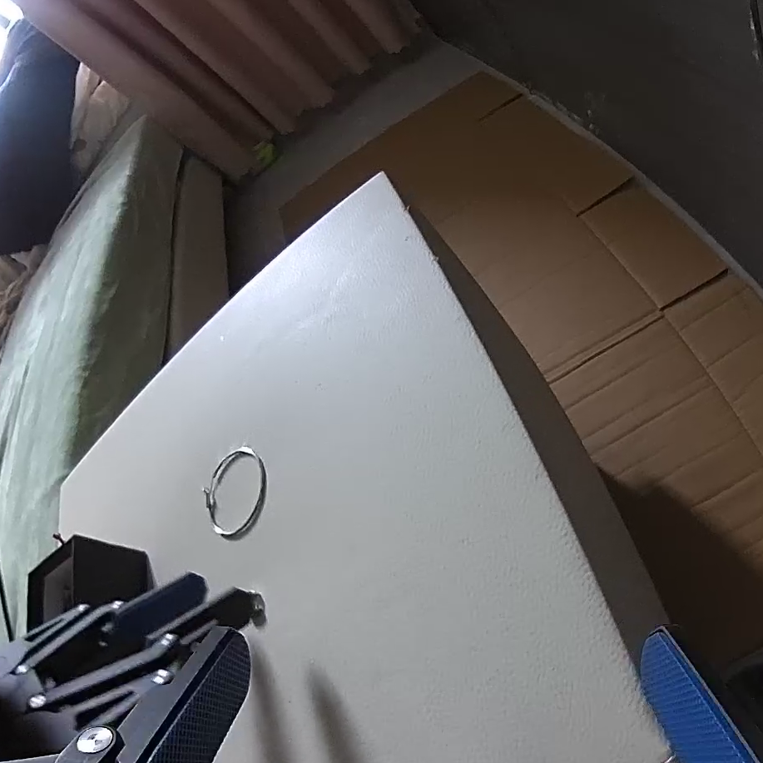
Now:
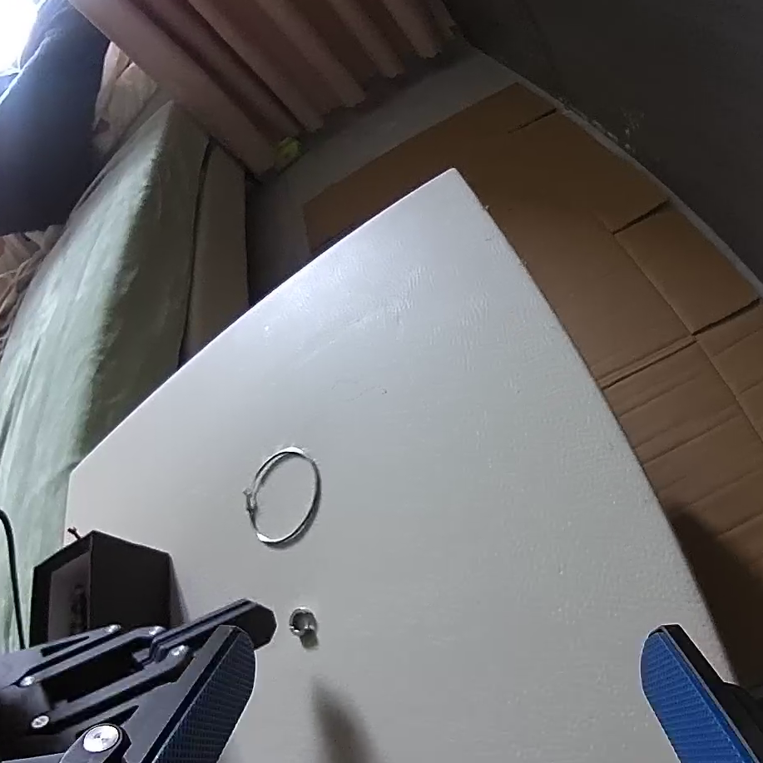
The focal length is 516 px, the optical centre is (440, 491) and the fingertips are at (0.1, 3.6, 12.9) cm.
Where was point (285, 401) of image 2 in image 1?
[237, 404]
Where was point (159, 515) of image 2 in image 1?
[135, 517]
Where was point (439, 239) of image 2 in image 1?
[368, 243]
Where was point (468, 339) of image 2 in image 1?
[389, 336]
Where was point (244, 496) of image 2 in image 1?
[204, 495]
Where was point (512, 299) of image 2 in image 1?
[430, 297]
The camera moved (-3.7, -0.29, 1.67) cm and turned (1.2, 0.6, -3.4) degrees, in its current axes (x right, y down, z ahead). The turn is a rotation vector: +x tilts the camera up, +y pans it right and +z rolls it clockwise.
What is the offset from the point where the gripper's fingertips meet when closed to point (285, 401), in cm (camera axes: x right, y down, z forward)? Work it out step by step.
In image 1: (237, 404)
Lens distortion: too large to triangulate
Estimated depth ~ 27.9 cm
Right of the camera ~ -8.7 cm
Down from the camera ~ -5.1 cm
From the fingertips = (right, down, depth) - fingertips = (-8.7, -5.1, 27.9) - (0.1, 3.6, 12.9) = (-8.8, -8.7, 15.0) cm
Between the fingers? no
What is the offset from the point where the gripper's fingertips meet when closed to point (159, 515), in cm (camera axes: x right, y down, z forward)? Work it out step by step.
In image 1: (135, 517)
Lens distortion: too large to triangulate
Estimated depth ~ 30.9 cm
Right of the camera ~ -18.9 cm
Down from the camera ~ 1.6 cm
From the fingertips = (right, down, depth) - fingertips = (-18.9, 1.6, 30.9) - (0.1, 3.6, 12.9) = (-19.0, -2.0, 18.0) cm
Between the fingers? no
